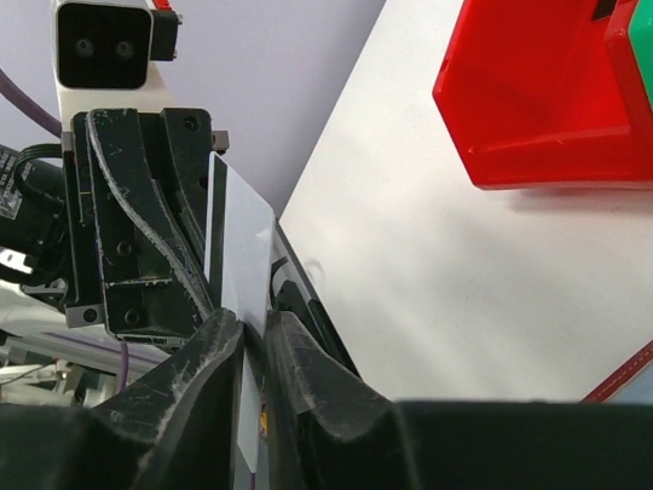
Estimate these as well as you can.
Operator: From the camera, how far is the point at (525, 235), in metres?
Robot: It's roughly 0.32 metres from the lens.
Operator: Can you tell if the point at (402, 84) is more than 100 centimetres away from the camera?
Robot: no
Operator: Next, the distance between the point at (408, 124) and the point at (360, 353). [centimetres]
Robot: Roughly 21 centimetres in a straight line.
